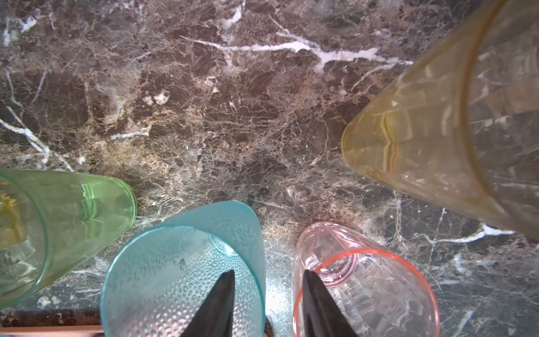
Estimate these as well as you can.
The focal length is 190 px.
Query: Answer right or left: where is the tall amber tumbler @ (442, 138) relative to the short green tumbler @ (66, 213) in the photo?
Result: Right.
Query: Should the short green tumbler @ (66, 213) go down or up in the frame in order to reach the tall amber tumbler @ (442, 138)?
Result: Up.
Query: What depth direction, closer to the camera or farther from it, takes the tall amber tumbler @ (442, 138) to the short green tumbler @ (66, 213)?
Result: Farther.
